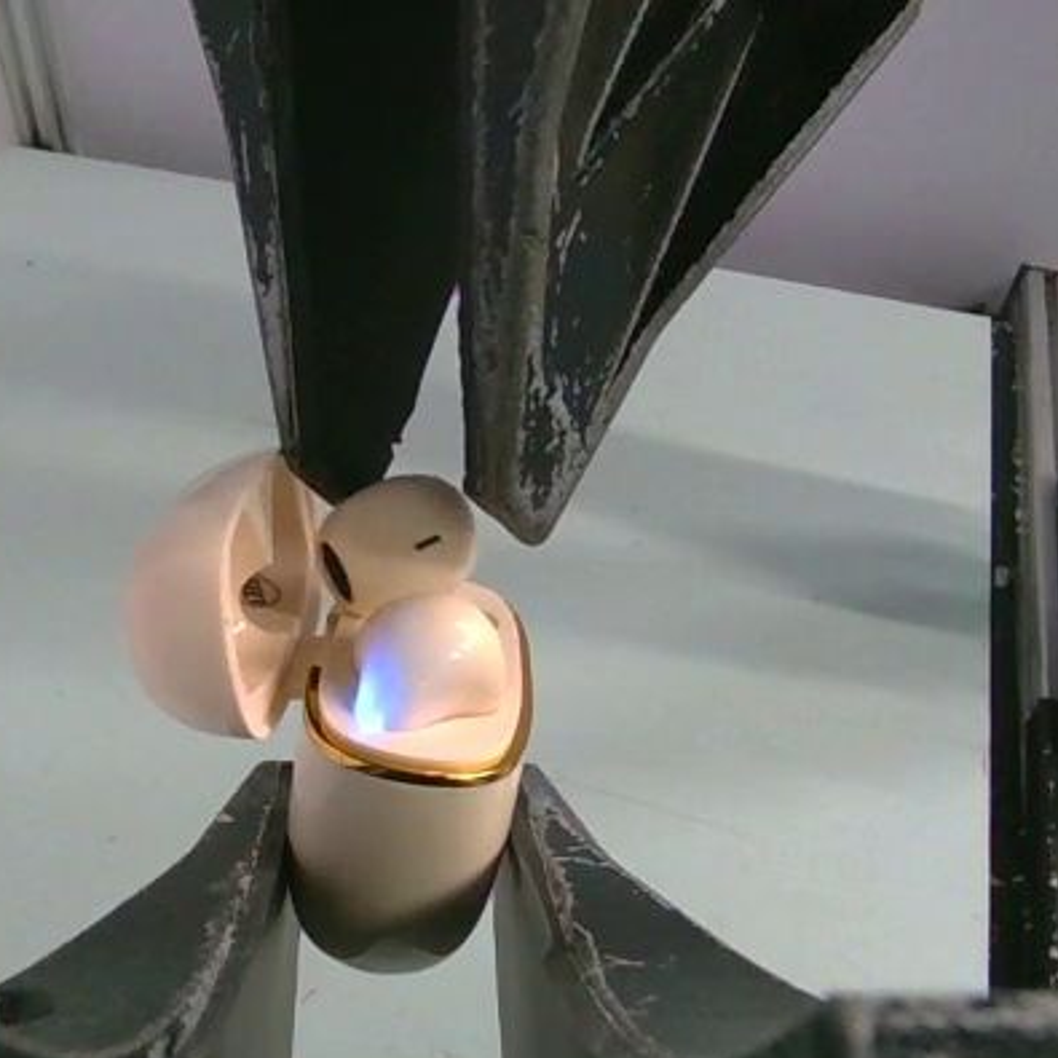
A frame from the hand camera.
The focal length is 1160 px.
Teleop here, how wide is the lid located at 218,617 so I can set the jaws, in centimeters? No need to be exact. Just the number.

2

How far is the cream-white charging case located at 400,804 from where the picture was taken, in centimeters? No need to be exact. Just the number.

11

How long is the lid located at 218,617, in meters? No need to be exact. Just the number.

0.03

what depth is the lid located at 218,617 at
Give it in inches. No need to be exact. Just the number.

4

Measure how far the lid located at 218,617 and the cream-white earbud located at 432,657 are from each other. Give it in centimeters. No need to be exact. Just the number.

2

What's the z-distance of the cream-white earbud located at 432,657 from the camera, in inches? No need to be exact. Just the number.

4

